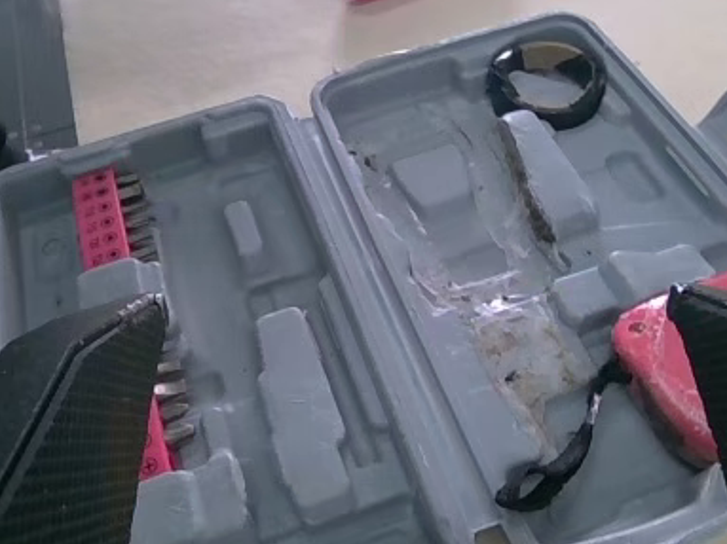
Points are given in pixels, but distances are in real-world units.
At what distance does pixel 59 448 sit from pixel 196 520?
0.139 meters

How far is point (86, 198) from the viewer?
10.36 inches

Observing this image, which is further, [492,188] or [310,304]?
[492,188]

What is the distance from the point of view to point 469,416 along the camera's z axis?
0.680 feet

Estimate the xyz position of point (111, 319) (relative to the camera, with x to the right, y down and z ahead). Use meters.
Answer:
(-0.028, 0.005, 0.082)

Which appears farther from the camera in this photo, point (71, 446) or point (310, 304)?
point (310, 304)

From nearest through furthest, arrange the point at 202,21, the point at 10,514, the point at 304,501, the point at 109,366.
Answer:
the point at 10,514
the point at 109,366
the point at 304,501
the point at 202,21

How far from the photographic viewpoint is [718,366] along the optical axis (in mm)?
91

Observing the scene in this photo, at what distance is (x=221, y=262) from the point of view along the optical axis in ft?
0.830

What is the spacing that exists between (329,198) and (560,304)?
0.276 ft

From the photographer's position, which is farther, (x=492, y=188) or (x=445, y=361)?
(x=492, y=188)

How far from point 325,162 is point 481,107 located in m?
0.071

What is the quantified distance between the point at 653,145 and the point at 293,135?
0.132m

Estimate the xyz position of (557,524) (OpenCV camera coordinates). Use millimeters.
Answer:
(49, 64, 193)

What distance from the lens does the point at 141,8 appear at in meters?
0.361

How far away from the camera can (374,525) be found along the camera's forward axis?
0.196 m

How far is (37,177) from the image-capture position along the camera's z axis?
26.7 cm

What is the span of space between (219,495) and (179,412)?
0.031 meters

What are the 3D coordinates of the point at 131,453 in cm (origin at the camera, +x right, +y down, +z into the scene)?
(-2.6, 2.1, 8.5)

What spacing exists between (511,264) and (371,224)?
0.049 m

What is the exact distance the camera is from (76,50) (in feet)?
1.125

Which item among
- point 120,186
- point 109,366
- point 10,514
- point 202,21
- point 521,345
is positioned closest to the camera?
point 10,514

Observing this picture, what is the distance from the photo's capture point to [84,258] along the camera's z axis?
0.809ft
